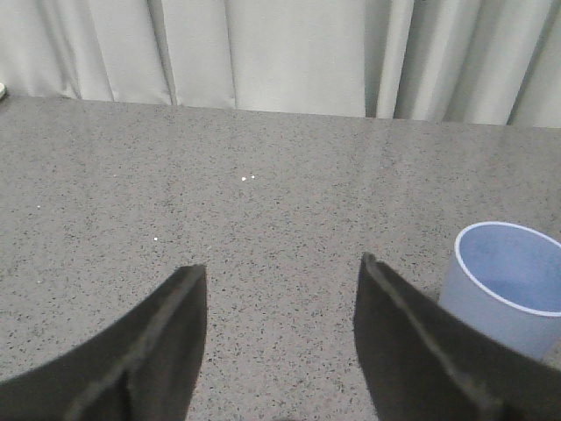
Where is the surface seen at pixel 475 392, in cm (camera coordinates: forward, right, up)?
(6.5, 2.9, -3.0)

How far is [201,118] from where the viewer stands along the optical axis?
2.029 ft

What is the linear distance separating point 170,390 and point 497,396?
0.197ft

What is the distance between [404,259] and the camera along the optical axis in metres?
0.412

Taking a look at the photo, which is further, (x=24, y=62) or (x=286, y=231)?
(x=24, y=62)

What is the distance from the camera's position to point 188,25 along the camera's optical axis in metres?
0.565

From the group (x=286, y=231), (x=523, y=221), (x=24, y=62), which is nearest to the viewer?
(x=286, y=231)

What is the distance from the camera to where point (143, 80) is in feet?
2.042

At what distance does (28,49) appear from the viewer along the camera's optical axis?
1.987ft

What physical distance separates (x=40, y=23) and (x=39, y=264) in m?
0.375

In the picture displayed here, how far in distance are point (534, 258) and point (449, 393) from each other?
26.8 cm

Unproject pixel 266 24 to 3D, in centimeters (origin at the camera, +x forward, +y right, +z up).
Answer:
(58.6, -2.0, 22.5)

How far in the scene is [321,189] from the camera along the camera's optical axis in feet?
1.633

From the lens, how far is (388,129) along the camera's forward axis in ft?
2.039

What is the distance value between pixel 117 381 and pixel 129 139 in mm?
535

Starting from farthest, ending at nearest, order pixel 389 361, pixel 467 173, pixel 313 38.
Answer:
pixel 313 38 → pixel 467 173 → pixel 389 361

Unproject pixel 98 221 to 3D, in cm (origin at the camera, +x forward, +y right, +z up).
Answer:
(43.4, -18.3, -3.1)

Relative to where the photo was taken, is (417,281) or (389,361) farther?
(417,281)

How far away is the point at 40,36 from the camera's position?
59.7 centimetres

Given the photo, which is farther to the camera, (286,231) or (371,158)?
(371,158)

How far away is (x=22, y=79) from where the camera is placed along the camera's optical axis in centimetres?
63.3

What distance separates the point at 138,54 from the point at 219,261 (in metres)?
0.351

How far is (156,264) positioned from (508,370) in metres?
0.358
